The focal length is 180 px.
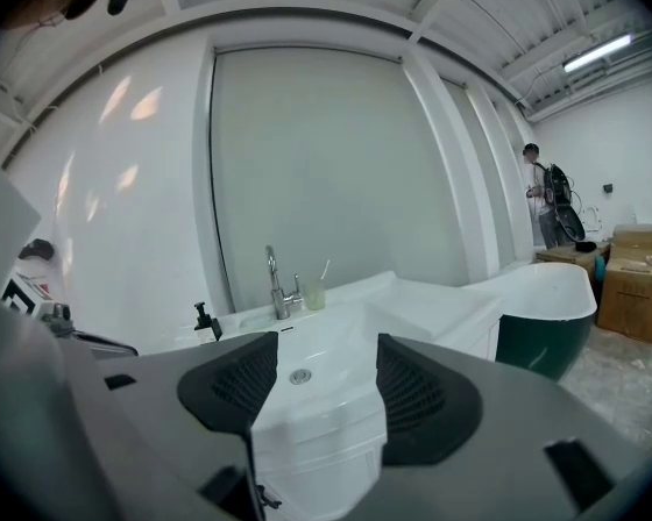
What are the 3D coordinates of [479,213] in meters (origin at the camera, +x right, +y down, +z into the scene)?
(1.105, -0.326, 0.997)

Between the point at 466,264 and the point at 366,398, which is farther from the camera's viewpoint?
the point at 466,264

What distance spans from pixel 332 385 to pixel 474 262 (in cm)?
133.4

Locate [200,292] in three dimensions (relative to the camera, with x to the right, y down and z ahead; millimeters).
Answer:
(-480, 128, 595)

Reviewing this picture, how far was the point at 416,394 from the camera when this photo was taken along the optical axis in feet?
0.203

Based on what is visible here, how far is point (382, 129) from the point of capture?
97.2cm

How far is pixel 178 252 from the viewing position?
56.9 centimetres

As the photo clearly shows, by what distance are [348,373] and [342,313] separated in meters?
0.210

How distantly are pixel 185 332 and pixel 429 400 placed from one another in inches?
32.06

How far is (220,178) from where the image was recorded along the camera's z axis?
745 millimetres

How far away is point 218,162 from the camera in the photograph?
2.424ft

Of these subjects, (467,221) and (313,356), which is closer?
(313,356)

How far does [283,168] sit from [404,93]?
130.9 centimetres

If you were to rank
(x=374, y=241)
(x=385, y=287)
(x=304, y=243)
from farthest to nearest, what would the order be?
(x=374, y=241), (x=304, y=243), (x=385, y=287)

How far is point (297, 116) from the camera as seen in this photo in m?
0.833

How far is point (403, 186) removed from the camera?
99.8 centimetres

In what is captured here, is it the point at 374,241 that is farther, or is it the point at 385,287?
the point at 374,241

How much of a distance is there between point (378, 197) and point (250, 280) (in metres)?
0.820

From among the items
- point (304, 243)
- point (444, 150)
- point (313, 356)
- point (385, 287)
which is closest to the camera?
point (313, 356)

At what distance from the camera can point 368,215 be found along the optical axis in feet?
3.061

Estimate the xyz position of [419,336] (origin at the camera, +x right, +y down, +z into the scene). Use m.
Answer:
(0.219, 0.182, 0.370)

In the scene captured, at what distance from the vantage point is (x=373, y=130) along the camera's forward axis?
3.128 feet

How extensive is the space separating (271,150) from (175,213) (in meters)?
0.561
